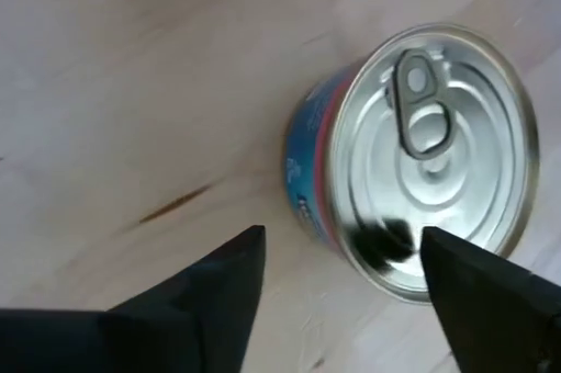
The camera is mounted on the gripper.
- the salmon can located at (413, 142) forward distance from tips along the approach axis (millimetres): 33
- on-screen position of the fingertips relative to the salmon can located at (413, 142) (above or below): below
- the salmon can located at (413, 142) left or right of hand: right
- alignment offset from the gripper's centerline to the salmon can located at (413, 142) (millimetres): right by 32, up by 23
